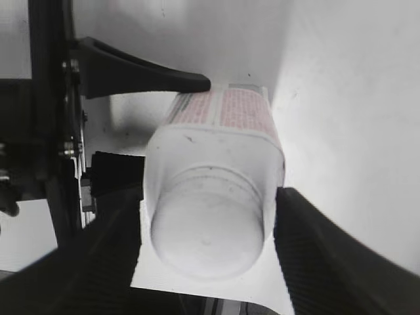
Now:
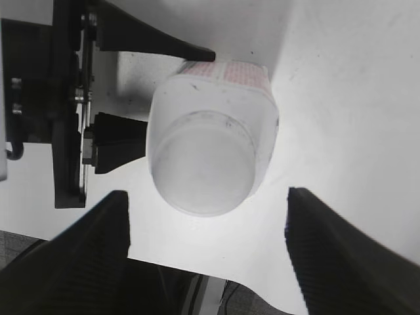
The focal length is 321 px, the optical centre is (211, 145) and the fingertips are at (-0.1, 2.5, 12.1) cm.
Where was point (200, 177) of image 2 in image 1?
[203, 244]
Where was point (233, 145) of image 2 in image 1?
[236, 208]
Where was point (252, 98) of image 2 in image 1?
[253, 144]
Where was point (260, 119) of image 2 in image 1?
[263, 167]
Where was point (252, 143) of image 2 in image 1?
[258, 194]
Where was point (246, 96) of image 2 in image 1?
[246, 143]
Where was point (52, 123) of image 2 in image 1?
[43, 183]
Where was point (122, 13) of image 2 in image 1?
[105, 56]
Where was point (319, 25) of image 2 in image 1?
[318, 37]
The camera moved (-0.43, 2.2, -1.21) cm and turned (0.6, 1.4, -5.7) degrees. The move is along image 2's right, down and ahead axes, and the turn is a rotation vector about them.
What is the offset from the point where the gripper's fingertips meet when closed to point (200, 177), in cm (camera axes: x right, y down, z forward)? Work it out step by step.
Same point in image 1: (203, 244)
Lens distortion: small
Corrected for the turn = (203, 244) rotated by (-0.6, -1.4, 5.7) degrees = (185, 246)
Disparity in y = 246 - 177 = 69 px
Pixels from centre = 246 - 145 = 101 px
Depth = (focal length * move down - pixels from centre * move ahead) / disparity = (321 * 2.2 - 101 * (-1.21)) / 69 = (706.2 - (-122.21)) / 69 = 828.41 / 69 = 12.0 cm
Right of the camera = (x - centre x) * depth / focal length = (200 - 211) * 12.0 / 321 = -0.4 cm
Down from the camera = (y - centre y) * depth / focal length = (177 - 145) * 12.0 / 321 = 1.2 cm
Offset = (right, down, depth) - fingertips = (-0.4, 1.2, 12.0) - (-0.1, 2.5, 12.1) = (-0.3, -1.3, -0.1) cm
Between the fingers? maybe
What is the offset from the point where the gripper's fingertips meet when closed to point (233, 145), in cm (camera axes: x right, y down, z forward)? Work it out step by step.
Same point in image 1: (236, 208)
Lens distortion: small
Corrected for the turn = (236, 208) rotated by (-0.6, -1.4, 5.7) degrees = (222, 213)
Disparity in y = 213 - 145 = 68 px
Pixels from centre = 213 - 145 = 68 px
Depth = (focal length * move down - pixels from centre * move ahead) / disparity = (321 * 2.2 - 68 * (-1.21)) / 68 = (706.2 - (-82.28)) / 68 = 788.48 / 68 = 11.6 cm
Right of the camera = (x - centre x) * depth / focal length = (233 - 211) * 11.6 / 321 = 0.8 cm
Down from the camera = (y - centre y) * depth / focal length = (145 - 145) * 11.6 / 321 = 0.0 cm
Offset = (right, down, depth) - fingertips = (0.8, 0.0, 11.6) - (-0.1, 2.5, 12.1) = (0.9, -2.5, -0.5) cm
Between the fingers? no
